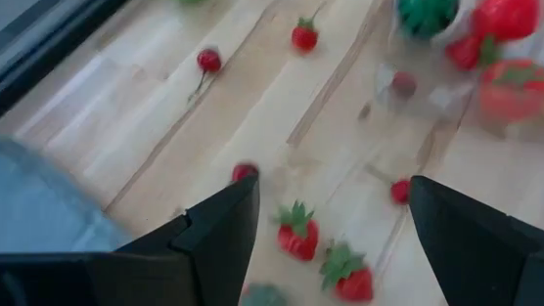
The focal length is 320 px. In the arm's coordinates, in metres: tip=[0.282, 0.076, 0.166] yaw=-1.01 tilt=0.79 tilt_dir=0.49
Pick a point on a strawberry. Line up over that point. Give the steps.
Strawberry: pixel (298, 232)
Where the gripper would land: (307, 237)
Offset right in the image ≈ -0.007 m
Offset up in the image ≈ 0.003 m
Image right, in the arm's axes = (cos(yaw), sin(yaw)) = (cos(-1.01), sin(-1.01)) = (0.532, -0.847)
Image up, in the arm's axes = (-sin(yaw), cos(yaw)) = (0.847, 0.532)
Move = offset right * image right + offset up * image up = -0.007 * (0.532, -0.847) + 0.003 * (0.847, 0.532) = (-0.001, 0.008) m
Goal = tip + move = (0.282, 0.076) + (-0.001, 0.008) = (0.281, 0.084) m
Length of the move = sqrt((-0.001)^2 + 0.008^2) = 0.008 m
Lined up already (within 0.02 m)? 0.008 < 0.02, so yes
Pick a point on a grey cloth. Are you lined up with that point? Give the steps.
Grey cloth: pixel (48, 219)
Where the gripper would land: (307, 237)
Offset right in the image ≈ -0.199 m
Offset up in the image ≈ 0.013 m
Image right, in the arm's axes = (cos(yaw), sin(yaw)) = (cos(-1.01), sin(-1.01)) = (0.532, -0.847)
Image up, in the arm's axes = (-sin(yaw), cos(yaw)) = (0.847, 0.532)
Move = offset right * image right + offset up * image up = -0.199 * (0.532, -0.847) + 0.013 * (0.847, 0.532) = (-0.095, 0.175) m
Goal = tip + move = (0.282, 0.076) + (-0.095, 0.175) = (0.187, 0.251) m
Length of the move = sqrt((-0.095)^2 + 0.175^2) = 0.199 m
Lined up (within 0.02 m)? 0.199 >= 0.02, so no
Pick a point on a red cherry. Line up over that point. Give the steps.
Red cherry: pixel (247, 168)
Where the gripper would land: (307, 237)
Offset right in the image ≈ -0.050 m
Offset up in the image ≈ 0.056 m
Image right, in the arm's axes = (cos(yaw), sin(yaw)) = (cos(-1.01), sin(-1.01)) = (0.532, -0.847)
Image up, in the arm's axes = (-sin(yaw), cos(yaw)) = (0.847, 0.532)
Move = offset right * image right + offset up * image up = -0.050 * (0.532, -0.847) + 0.056 * (0.847, 0.532) = (0.021, 0.072) m
Goal = tip + move = (0.282, 0.076) + (0.021, 0.072) = (0.303, 0.148) m
Length of the move = sqrt(0.021^2 + 0.072^2) = 0.075 m
Lined up already (within 0.02 m)? 0.075 >= 0.02, so no
